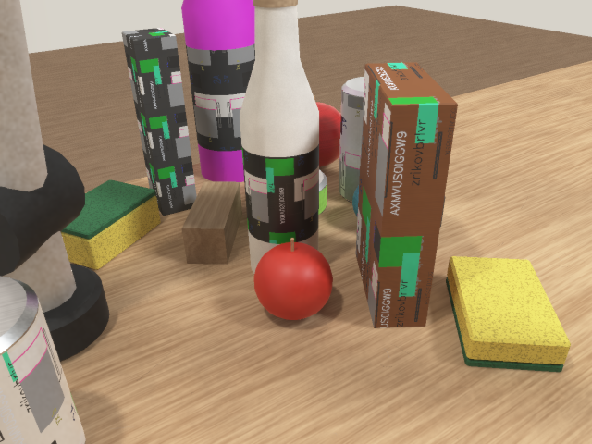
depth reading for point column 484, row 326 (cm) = 34.7
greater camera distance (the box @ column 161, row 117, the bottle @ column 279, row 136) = box
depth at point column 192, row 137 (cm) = 254.7
